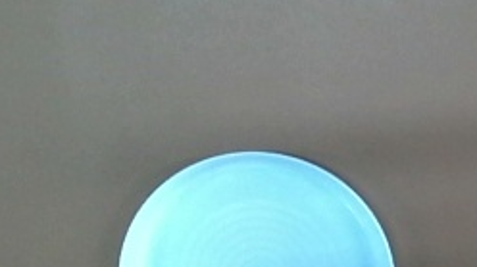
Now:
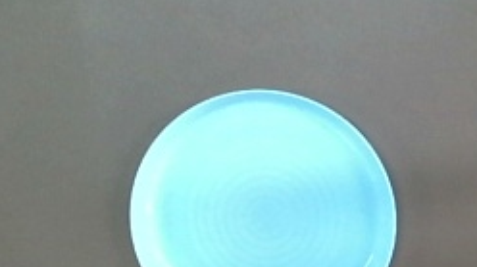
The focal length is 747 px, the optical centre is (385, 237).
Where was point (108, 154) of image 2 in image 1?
[96, 212]
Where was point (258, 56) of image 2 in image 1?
[254, 114]
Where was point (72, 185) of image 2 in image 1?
[58, 243]
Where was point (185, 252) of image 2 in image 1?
out of view
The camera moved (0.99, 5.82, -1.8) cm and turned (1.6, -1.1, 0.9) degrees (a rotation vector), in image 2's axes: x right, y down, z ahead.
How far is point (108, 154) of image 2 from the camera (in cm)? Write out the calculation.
In image 1: (96, 212)
Lens distortion: small
Corrected for the turn = (96, 212) rotated by (-1.6, 1.1, -0.9) degrees = (112, 237)
Shift in y = 237 - 154 = 83 px
Pixels from centre = 237 - 237 = 0 px
Depth = (focal length · move down - pixels from centre · move ahead) / shift = (747 · 5.82 - 0 · (-1.8)) / 83 = (4347.54 - 0) / 83 = 4347.54 / 83 = 52.4 cm
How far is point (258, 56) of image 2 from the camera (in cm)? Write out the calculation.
In image 1: (254, 114)
Lens distortion: small
Corrected for the turn = (254, 114) rotated by (-1.6, 1.1, -0.9) degrees = (268, 138)
Shift in y = 138 - 56 = 82 px
Pixels from centre = 138 - 237 = -99 px
Depth = (focal length · move down - pixels from centre · move ahead) / shift = (747 · 5.82 - (-99) · (-1.8)) / 82 = (4347.54 - 178.2) / 82 = 4169.34 / 82 = 50.8 cm
